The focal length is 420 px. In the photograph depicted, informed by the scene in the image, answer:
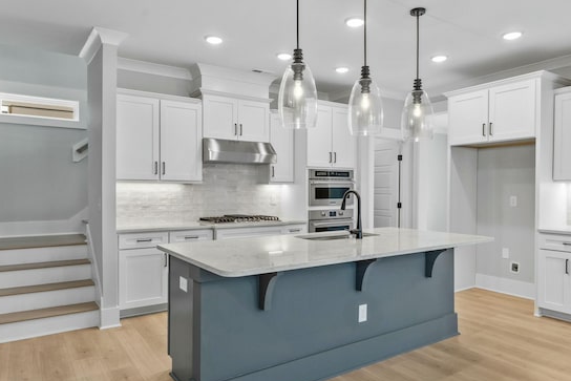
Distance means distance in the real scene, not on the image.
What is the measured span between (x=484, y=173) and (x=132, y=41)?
14.5ft

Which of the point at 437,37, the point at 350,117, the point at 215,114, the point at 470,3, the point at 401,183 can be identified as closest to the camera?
the point at 350,117

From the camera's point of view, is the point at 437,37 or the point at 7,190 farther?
the point at 7,190

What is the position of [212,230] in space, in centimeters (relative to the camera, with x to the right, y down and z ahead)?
(-79, 43, 454)

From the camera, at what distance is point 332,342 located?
289 cm

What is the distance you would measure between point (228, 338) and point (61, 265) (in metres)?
2.62

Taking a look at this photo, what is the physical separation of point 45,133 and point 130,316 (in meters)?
2.75

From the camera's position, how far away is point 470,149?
530cm

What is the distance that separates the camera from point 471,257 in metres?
5.40

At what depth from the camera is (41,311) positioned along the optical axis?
3.80 metres

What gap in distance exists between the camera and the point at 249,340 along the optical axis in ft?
8.30

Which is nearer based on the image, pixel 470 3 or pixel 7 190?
pixel 470 3

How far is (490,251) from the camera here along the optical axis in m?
5.30

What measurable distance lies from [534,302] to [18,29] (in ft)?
18.6

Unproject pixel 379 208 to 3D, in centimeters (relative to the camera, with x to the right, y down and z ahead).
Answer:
(150, 29, 663)

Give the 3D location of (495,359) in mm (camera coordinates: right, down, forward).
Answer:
(1584, 1272, 3091)

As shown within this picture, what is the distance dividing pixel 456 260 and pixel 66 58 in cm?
564

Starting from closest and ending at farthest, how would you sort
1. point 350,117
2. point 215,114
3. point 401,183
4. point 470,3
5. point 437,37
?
point 350,117 → point 470,3 → point 437,37 → point 215,114 → point 401,183

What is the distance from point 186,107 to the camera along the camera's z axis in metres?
4.63

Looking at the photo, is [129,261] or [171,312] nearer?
[171,312]

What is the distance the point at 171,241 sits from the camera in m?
4.29

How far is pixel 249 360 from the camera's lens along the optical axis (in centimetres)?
253

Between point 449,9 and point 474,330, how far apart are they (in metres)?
2.78
